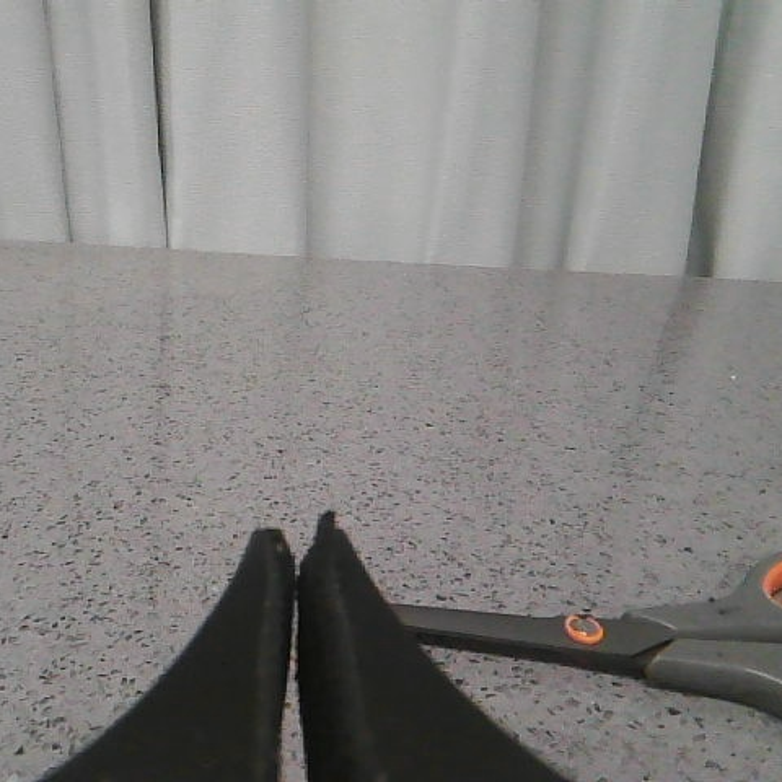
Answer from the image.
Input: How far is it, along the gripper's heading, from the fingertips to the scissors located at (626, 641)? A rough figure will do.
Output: 0.09 m
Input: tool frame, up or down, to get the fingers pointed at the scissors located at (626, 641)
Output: down
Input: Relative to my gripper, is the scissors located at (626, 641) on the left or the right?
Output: right
